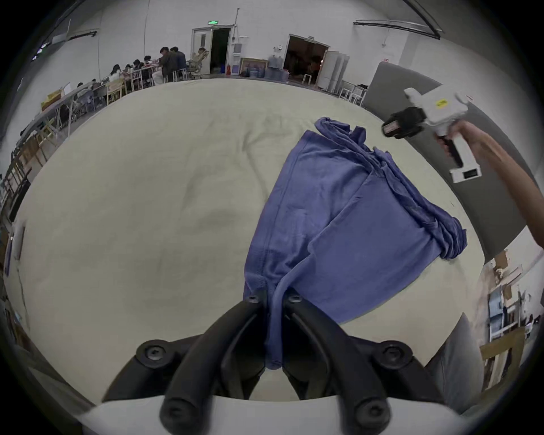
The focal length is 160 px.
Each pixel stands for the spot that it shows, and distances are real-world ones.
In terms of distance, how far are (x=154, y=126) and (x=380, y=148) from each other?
66.0 cm

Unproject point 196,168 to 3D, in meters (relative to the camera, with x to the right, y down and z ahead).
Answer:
(-0.109, -0.071, 0.210)

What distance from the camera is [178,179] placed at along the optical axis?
7.59 inches

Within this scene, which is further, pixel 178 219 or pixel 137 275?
pixel 178 219

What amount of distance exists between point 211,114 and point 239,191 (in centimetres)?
29.4

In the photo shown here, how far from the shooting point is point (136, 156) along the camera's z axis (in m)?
0.210

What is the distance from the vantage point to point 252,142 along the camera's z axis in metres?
0.274

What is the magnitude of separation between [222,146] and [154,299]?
24.5cm

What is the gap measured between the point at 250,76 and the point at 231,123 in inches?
240.54

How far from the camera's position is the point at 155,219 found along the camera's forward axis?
0.153 meters

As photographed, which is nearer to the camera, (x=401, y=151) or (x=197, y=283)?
(x=197, y=283)

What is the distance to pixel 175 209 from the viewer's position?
0.543 ft

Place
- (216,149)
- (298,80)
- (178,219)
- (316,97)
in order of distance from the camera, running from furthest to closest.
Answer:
(298,80) → (316,97) → (216,149) → (178,219)

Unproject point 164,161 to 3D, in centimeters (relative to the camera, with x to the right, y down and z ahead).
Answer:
(-17.1, -8.9, 21.0)

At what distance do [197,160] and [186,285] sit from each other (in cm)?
18.2

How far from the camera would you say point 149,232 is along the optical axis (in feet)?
0.469

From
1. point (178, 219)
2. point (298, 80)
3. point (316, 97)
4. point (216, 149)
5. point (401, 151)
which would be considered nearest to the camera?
point (178, 219)

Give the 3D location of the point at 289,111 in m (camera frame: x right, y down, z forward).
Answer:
(0.056, -0.339, 0.439)

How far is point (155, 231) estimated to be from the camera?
145mm

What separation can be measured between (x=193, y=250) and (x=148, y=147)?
24.5 cm

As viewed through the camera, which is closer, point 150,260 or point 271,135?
point 150,260

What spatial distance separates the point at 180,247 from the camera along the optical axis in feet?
0.467

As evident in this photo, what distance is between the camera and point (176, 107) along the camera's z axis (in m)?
0.368
